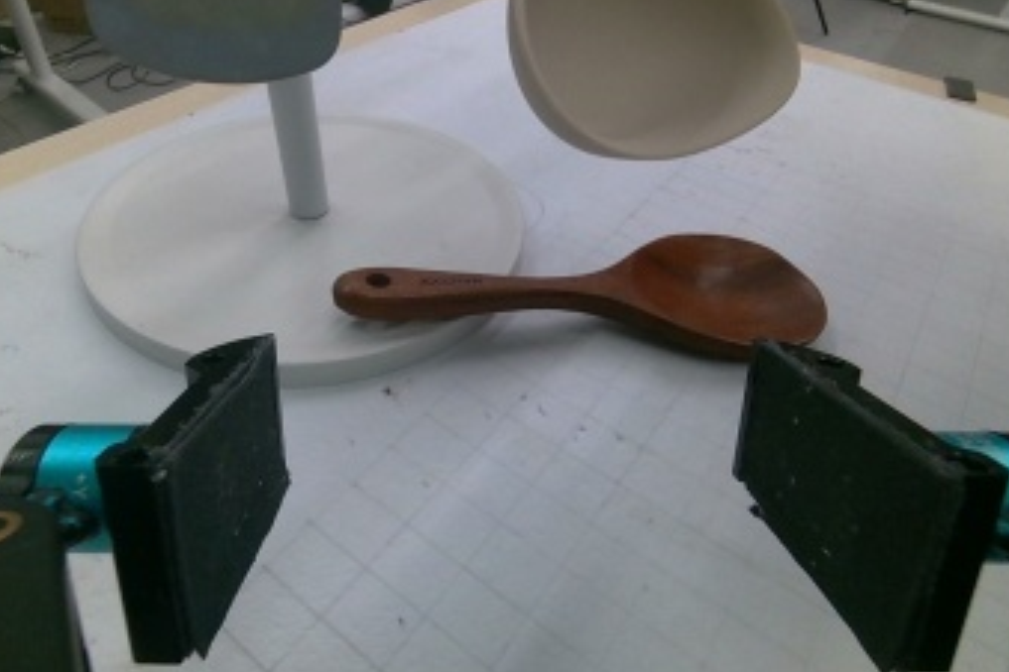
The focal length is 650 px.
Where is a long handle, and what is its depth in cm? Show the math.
Pixel: (379, 292)
Endpoints: (334, 294), (605, 294)
Span in pixels = 605 − 334 = 271 px
True span ≈ 10.9 cm
Distance = focal length × true span ÷ span in pixels = 650 × 10.9 ÷ 271 = 26.1 cm
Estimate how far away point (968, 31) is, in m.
2.54
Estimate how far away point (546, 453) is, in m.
0.23
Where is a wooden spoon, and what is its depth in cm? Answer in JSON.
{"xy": [703, 289], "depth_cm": 28.8}
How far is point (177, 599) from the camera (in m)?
0.07
